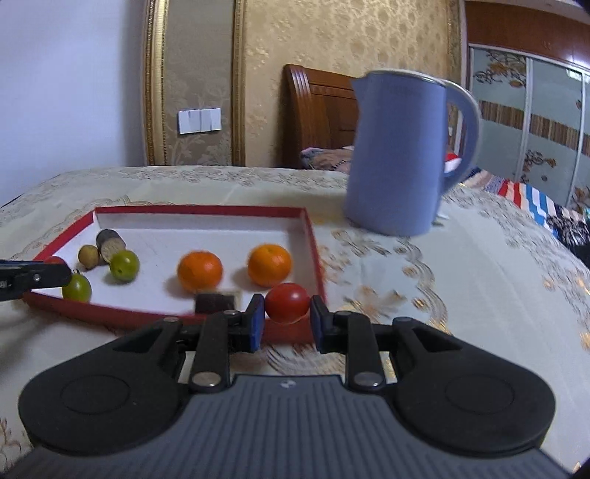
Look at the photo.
Question: Tell me if the orange fruit near (269, 261) would slide into a 70 millimetres opening without touching the sides. Reply YES or NO.
Answer: YES

Question: What's the 3D distance the red-rimmed tray near (160, 233) to the orange fruit near (269, 261)? Roughly is fine. Reply in plain English.
Answer: Estimated: 186 millimetres.

Question: Given the lilac-blue kettle and the orange fruit near (269, 261), return the one farther from the camera. Reply in plain English.
Answer: The lilac-blue kettle is further away.

